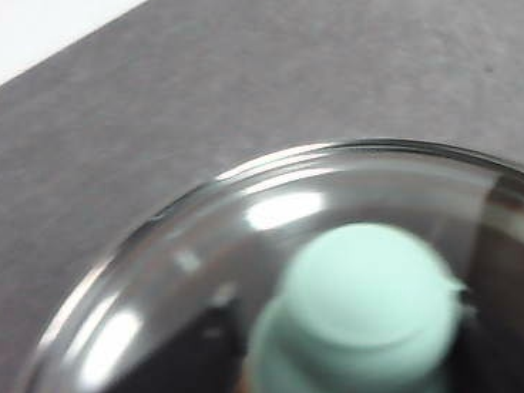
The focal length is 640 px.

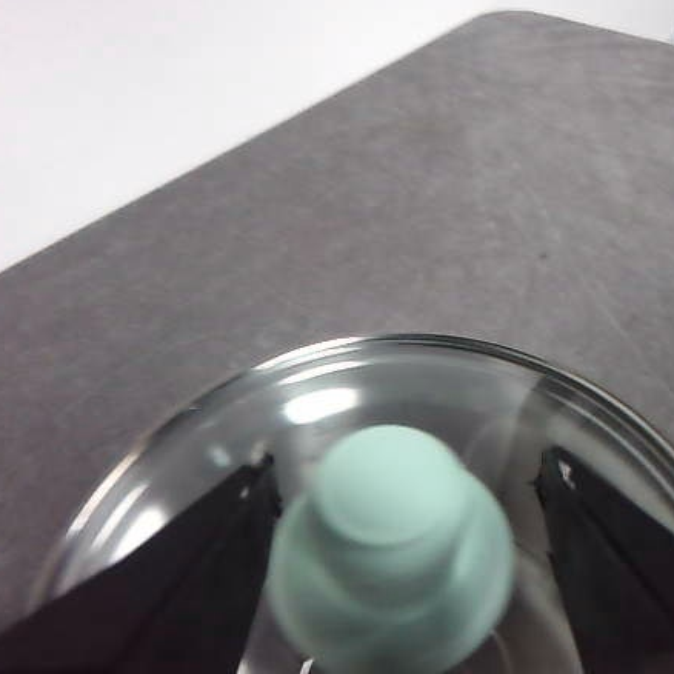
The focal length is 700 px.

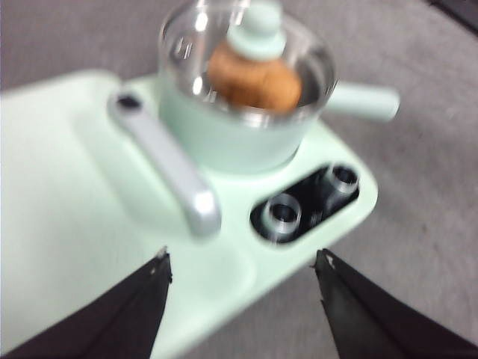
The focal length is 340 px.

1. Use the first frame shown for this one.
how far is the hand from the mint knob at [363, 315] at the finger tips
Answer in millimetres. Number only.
30
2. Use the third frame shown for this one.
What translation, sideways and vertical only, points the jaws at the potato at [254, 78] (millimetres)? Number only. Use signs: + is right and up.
8, 50
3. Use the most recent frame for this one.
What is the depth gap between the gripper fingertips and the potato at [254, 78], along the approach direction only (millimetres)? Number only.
194
